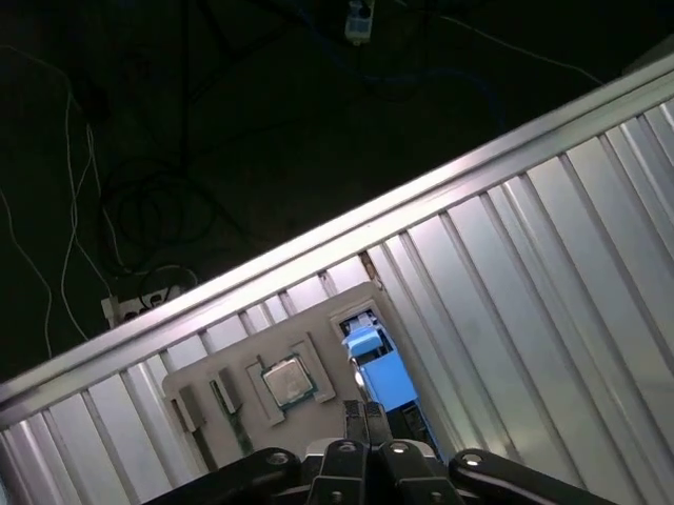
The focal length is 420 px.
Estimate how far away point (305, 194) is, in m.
1.211
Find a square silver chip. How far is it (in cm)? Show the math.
Position in the image: (286, 379)
Endpoints: (277, 363), (298, 399)
Span in pixels = sqrt((298 - 277)**2 + (399 - 363)**2) = 42 px
Physical span ~ 3.5 cm
Distance from the camera = focal length * physical span / span in pixels = 420 * 3.5 / 42 = 35.0 cm
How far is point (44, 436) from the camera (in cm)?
36.9
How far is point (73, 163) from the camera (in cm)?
123.7
